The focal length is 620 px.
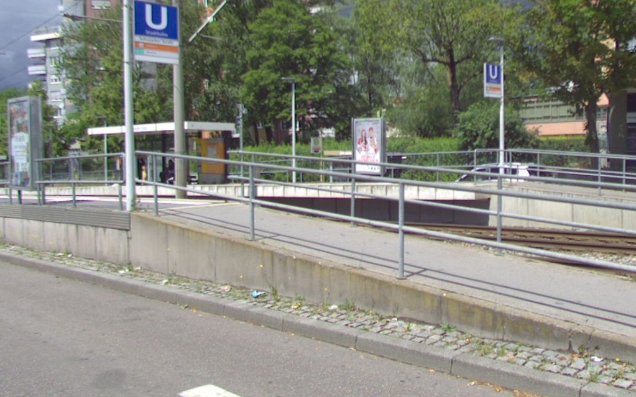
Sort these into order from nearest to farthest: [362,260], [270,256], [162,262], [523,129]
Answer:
[362,260], [270,256], [162,262], [523,129]

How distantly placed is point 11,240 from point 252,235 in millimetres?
8513

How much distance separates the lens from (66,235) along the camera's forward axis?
38.2ft

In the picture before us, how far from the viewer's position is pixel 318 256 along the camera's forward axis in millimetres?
6678

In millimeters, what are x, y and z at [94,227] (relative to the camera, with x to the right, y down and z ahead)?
(-3596, 451, 10633)

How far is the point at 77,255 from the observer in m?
11.2

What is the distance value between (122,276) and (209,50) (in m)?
43.7

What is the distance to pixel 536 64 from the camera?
2374 cm

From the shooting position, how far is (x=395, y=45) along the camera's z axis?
34174 mm

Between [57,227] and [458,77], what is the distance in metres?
35.2

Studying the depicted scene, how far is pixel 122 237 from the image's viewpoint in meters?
9.92

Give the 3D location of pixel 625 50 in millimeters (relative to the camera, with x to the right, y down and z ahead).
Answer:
(12842, -6029, 24405)

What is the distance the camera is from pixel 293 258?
6.70m

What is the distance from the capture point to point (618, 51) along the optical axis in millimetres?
21857

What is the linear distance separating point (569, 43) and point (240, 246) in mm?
20887

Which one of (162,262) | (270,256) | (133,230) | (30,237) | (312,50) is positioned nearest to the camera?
(270,256)

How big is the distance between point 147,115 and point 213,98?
7661 millimetres

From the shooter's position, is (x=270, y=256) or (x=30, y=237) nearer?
(x=270, y=256)

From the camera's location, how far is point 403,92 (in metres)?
55.8

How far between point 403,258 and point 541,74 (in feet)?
66.1

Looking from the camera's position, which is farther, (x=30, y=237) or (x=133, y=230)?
(x=30, y=237)

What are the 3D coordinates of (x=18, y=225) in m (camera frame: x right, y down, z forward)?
(-6.07, 0.52, 13.57)

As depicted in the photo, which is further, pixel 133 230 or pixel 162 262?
pixel 133 230
